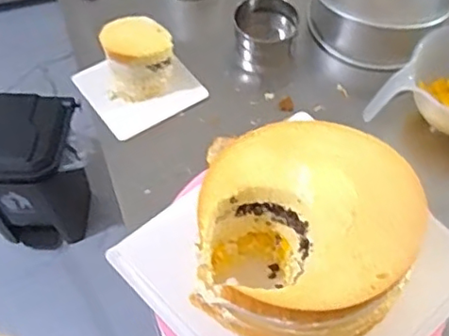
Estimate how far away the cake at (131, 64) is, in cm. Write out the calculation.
Edges: (135, 16), (135, 102)
Actual size ≈ 11.7 cm
Size in pixels = 102 - 16 = 86 px
Focal length ≈ 600 px
Distance = focal length × actual size / size in pixels = 600 × 11.7 / 86 = 81.6 cm
